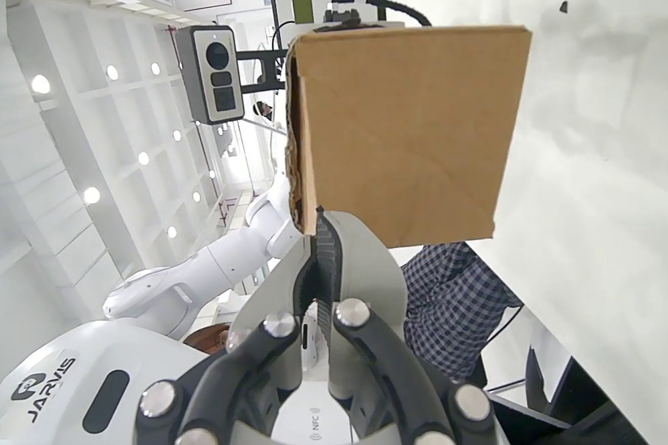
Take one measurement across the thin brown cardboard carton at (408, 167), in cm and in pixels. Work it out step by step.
Actual size ≈ 9.5 cm
Endpoints: (408, 29), (408, 244)
Size in the image = 244 - 29 = 215 px
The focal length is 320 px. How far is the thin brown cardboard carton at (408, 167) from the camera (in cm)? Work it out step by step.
Distance from the camera = focal length × actual size / size in the image = 320 × 9.5 / 215 = 14.1 cm
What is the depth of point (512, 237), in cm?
33.2
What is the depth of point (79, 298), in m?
3.79
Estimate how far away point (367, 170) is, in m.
0.14
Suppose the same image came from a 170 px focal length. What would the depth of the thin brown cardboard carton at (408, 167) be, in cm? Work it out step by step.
Distance from the camera = focal length × actual size / size in the image = 170 × 9.5 / 215 = 7.5 cm
